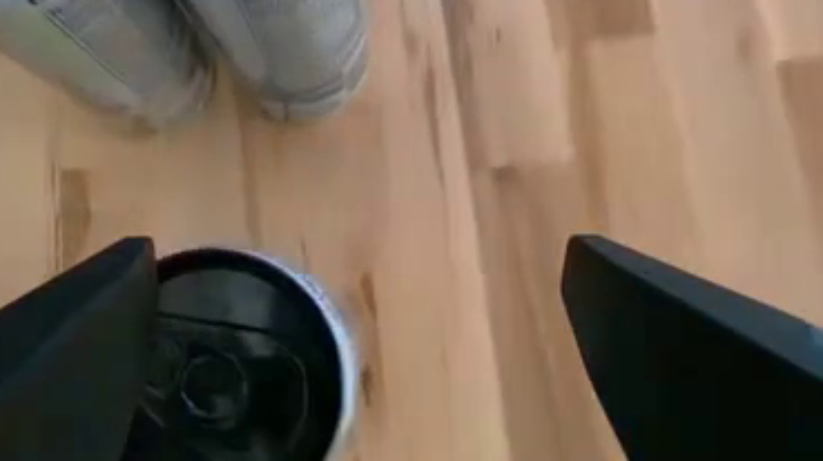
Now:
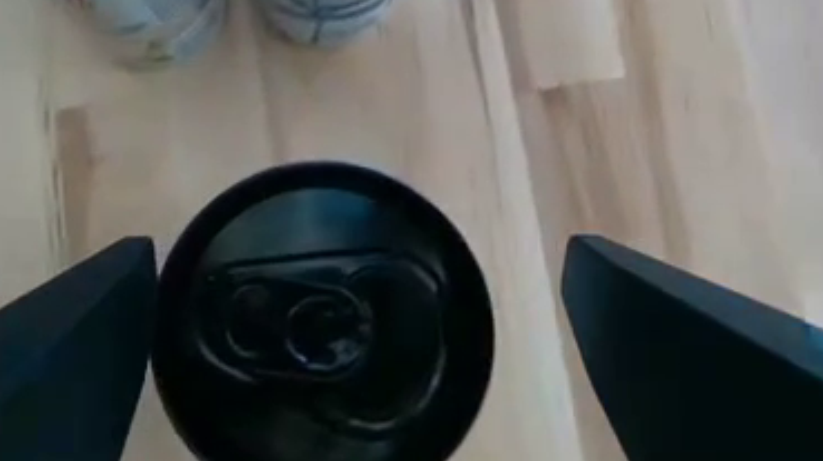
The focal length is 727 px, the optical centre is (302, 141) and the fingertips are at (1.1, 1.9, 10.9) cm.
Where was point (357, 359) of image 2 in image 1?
[234, 414]
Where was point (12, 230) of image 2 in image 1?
[16, 271]
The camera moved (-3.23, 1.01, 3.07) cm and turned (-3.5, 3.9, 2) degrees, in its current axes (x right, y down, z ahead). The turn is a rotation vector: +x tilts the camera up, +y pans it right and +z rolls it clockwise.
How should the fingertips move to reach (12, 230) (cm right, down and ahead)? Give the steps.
Match in image 1: (16, 271)
Lens distortion: small
Corrected for the turn = (16, 271) rotated by (3.5, -3.9, -2) degrees = (-36, 240)
Shift in x = -36 - 12 = -48 px
Pixels from centre = -36 - 302 = -338 px
Depth = (focal length · move right - pixels from centre · move ahead) / shift = (727 · (-3.23) - (-338) · 3.07) / (-48) = (-2348.21 - (-1037.66)) / (-48) = -1310.55 / (-48) = 27.3 cm
Right of the camera = (x - centre x) · depth / focal length = (12 - 302) · 27.3 / 727 = -10.9 cm
Down from the camera = (y - centre y) · depth / focal length = (230 - 141) · 27.3 / 727 = 3.3 cm
Offset = (right, down, depth) - fingertips = (-10.9, 3.3, 27.3) - (1.1, 1.9, 10.9) = (-12.0, 1.4, 16.4) cm
Would the fingertips close on that exact spot? no
